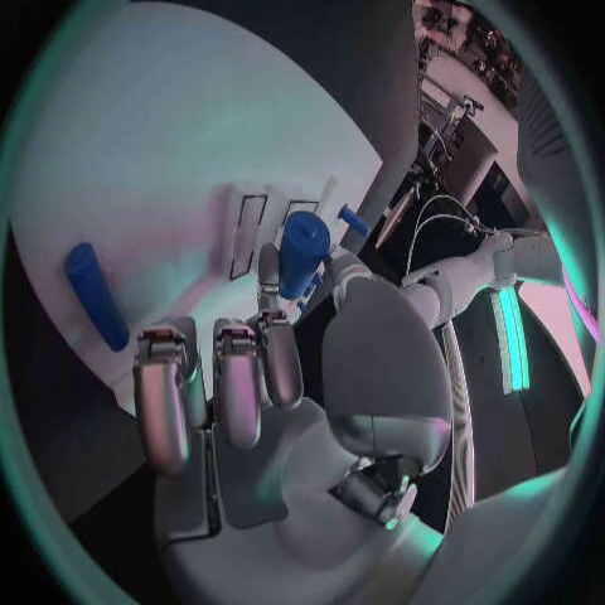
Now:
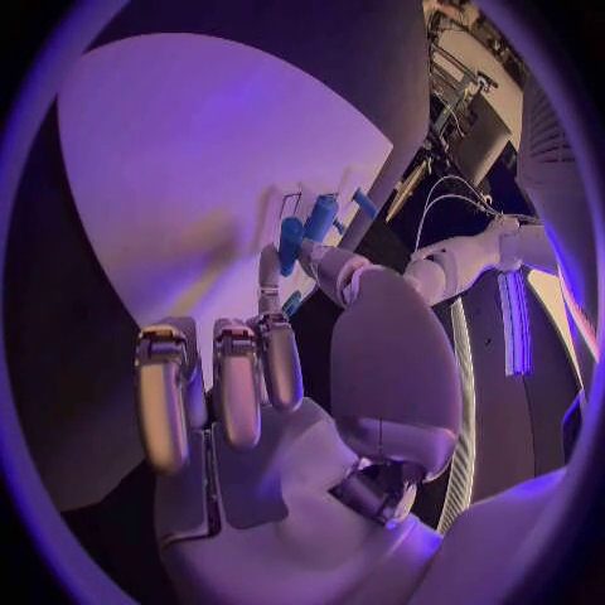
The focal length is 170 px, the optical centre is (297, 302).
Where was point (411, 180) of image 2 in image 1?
[400, 207]
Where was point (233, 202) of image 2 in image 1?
[176, 201]
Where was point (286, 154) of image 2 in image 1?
[248, 145]
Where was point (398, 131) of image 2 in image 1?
[388, 147]
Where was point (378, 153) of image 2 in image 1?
[368, 169]
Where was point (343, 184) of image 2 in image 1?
[326, 197]
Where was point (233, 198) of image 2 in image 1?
[176, 196]
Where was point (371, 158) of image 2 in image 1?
[358, 171]
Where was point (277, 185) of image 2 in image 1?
[238, 186]
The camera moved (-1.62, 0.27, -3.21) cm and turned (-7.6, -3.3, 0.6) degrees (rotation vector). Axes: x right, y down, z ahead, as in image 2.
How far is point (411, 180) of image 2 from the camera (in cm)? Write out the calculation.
Same point in image 1: (400, 207)
Lens distortion: too large to triangulate
Depth ≈ 125.9 cm
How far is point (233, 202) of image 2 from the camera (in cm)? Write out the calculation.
Same point in image 1: (176, 201)
Lens distortion: too large to triangulate
Depth ≈ 9.5 cm
